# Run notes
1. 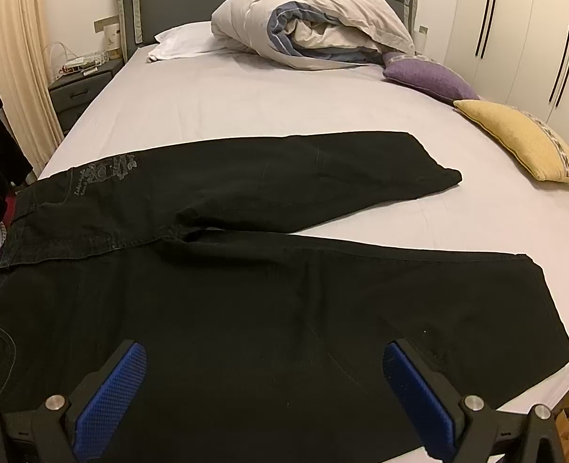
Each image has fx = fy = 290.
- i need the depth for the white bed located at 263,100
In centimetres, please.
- Approx. 63.4 cm
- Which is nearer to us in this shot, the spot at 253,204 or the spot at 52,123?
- The spot at 253,204
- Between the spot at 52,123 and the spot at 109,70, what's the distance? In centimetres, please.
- Approx. 55.5 cm
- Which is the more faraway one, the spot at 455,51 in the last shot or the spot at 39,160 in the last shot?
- The spot at 455,51 in the last shot
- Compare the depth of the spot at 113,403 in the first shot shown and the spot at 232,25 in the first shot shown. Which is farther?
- The spot at 232,25 in the first shot shown
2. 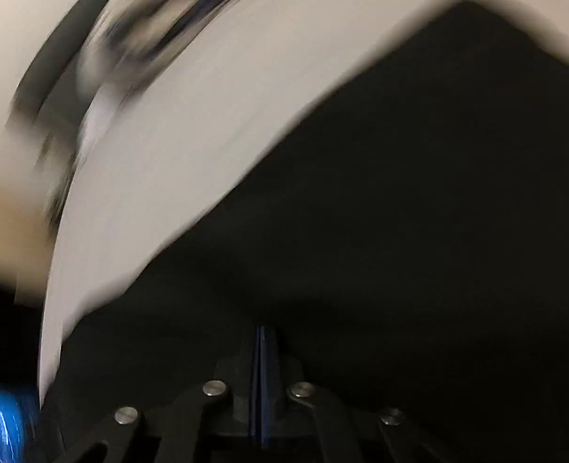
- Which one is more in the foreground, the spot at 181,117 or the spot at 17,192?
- The spot at 181,117
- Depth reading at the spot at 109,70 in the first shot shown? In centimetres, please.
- Approx. 136.6 cm
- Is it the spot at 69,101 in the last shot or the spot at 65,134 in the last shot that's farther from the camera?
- The spot at 65,134 in the last shot
